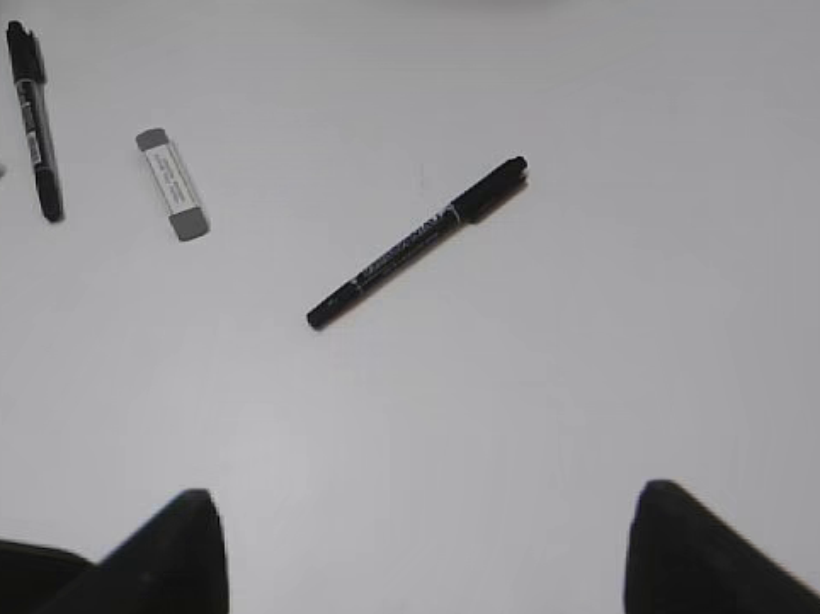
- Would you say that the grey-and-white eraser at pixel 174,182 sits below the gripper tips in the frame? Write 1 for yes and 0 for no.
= 0
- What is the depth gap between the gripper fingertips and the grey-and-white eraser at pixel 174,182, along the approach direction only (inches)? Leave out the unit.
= 12.3
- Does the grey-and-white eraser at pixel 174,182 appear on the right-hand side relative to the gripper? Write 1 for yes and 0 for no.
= 0
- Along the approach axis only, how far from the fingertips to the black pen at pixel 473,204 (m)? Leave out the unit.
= 0.301
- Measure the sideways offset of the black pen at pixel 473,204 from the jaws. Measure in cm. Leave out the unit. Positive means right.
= 2.6
